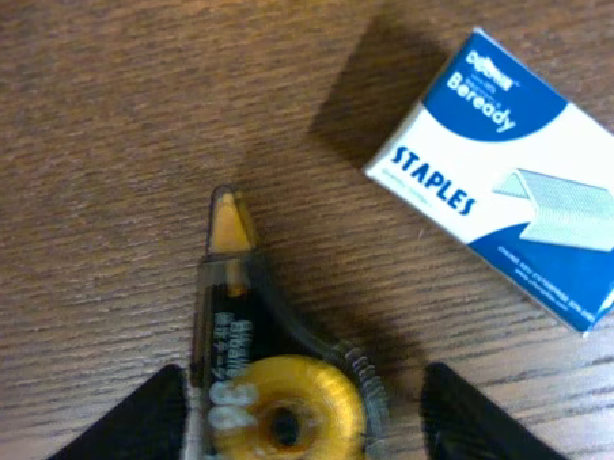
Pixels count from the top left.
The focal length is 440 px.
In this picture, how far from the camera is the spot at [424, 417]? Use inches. 3.7
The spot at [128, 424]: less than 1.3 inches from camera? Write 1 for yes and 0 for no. 0
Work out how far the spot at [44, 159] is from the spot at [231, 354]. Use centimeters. 6.1
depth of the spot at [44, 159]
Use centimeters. 9.9
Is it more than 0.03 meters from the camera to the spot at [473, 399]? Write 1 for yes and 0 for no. 1
